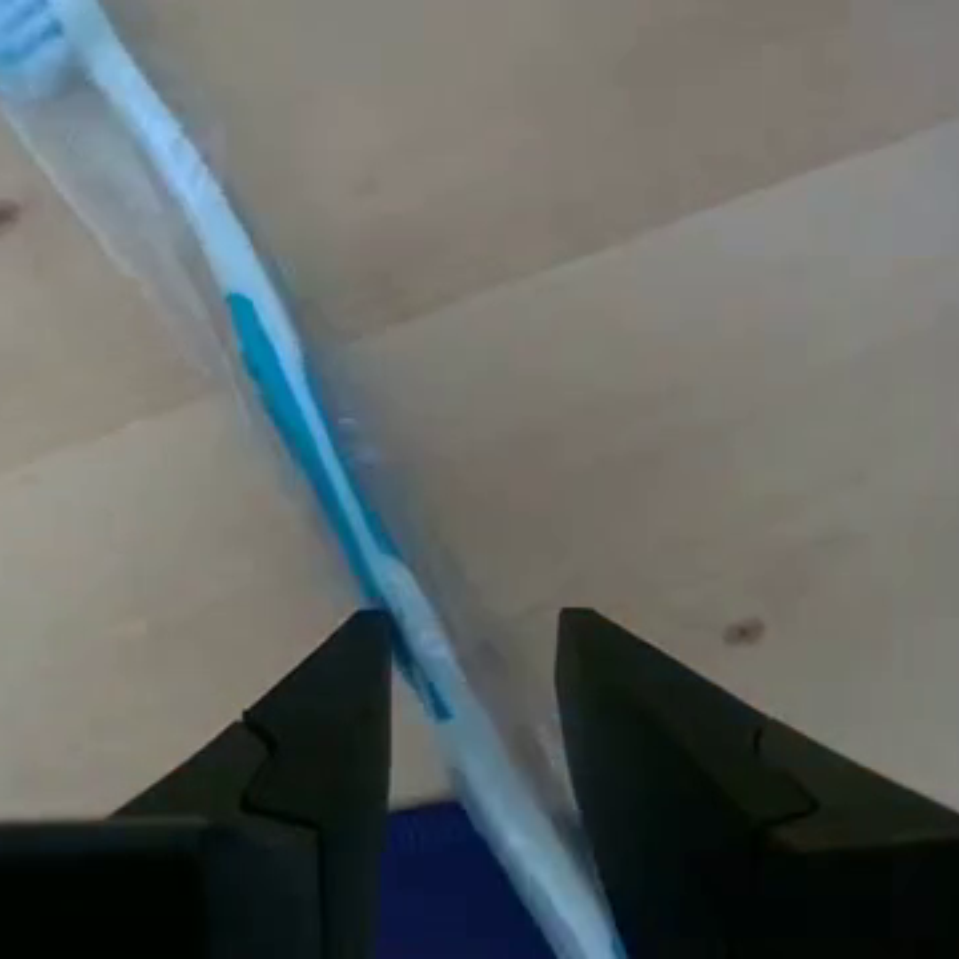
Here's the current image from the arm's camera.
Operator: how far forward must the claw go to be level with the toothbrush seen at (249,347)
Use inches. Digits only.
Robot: 0.3
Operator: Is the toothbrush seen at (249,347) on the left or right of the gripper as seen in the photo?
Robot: left
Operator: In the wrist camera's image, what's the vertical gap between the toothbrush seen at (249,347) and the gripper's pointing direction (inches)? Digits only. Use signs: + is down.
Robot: -1.4
